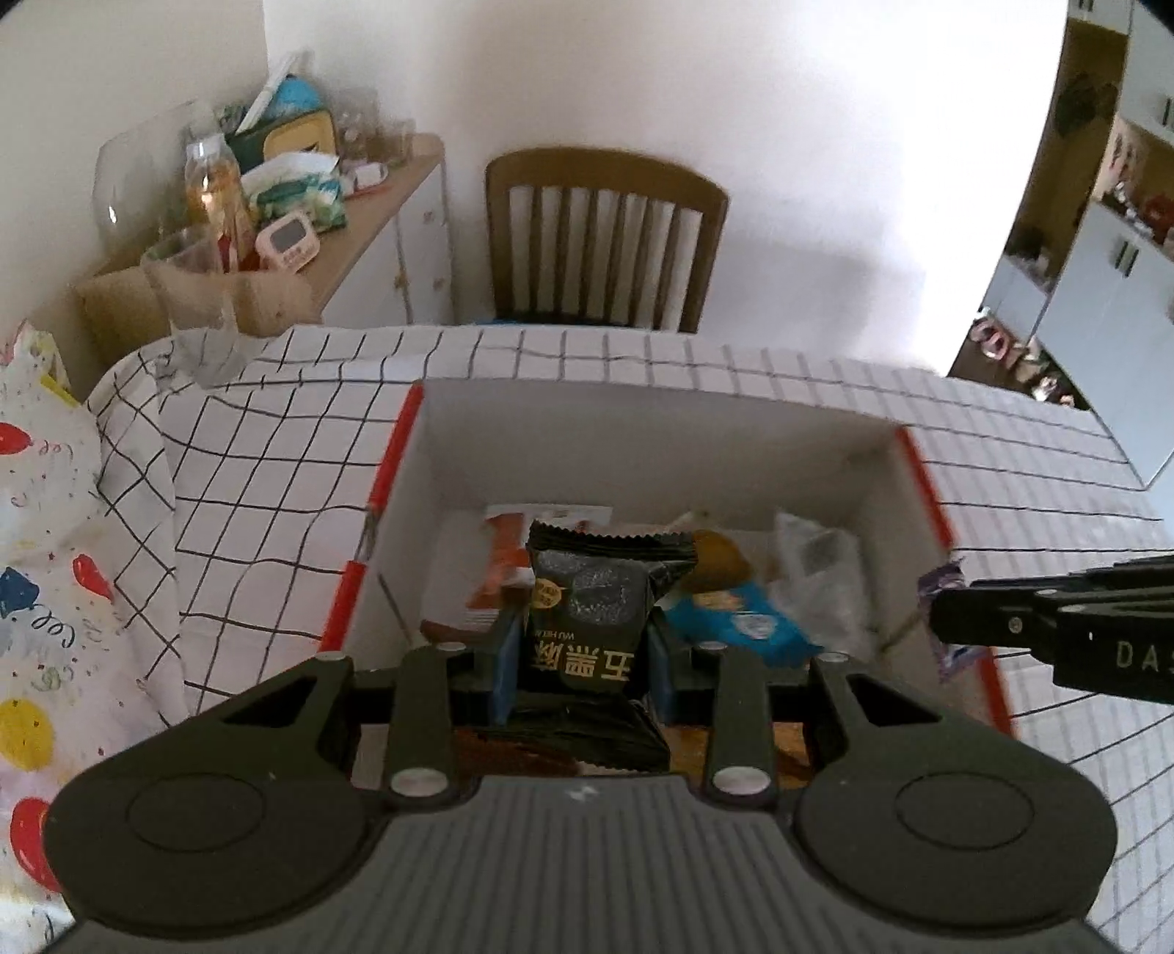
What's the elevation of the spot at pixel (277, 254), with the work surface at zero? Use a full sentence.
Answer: The spot at pixel (277, 254) is 5.6cm above the work surface.
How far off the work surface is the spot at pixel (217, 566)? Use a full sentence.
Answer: The spot at pixel (217, 566) is 0.0cm above the work surface.
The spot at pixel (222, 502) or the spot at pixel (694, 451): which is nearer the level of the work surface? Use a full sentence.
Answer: Of the spot at pixel (222, 502) and the spot at pixel (694, 451), the spot at pixel (222, 502) is lower.
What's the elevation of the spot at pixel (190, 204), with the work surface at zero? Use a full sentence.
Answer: The spot at pixel (190, 204) is 14.1cm above the work surface.
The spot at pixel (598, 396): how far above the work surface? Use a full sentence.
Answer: Relative to the work surface, the height of the spot at pixel (598, 396) is 9.5cm.
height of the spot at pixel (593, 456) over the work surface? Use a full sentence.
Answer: The spot at pixel (593, 456) is 5.6cm above the work surface.
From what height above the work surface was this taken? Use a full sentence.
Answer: The camera is 27.7cm above the work surface.
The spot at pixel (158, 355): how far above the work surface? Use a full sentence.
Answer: Relative to the work surface, the height of the spot at pixel (158, 355) is 4.5cm.
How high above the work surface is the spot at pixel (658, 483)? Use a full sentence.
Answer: Relative to the work surface, the height of the spot at pixel (658, 483) is 3.9cm.
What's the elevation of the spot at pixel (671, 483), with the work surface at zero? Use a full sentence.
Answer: Measured up from the work surface, the spot at pixel (671, 483) is at 4.0cm.
